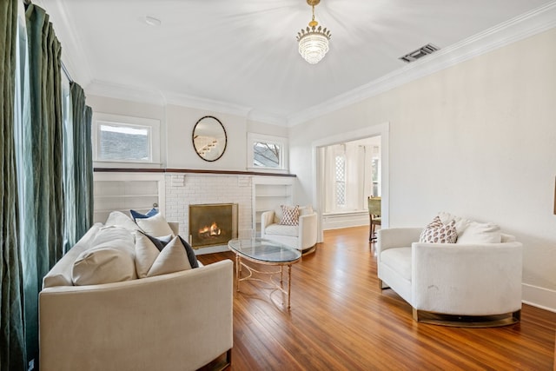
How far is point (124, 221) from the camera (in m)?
2.844
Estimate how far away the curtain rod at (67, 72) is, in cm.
267.0
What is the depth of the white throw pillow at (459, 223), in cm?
264.1
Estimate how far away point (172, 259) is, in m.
1.545
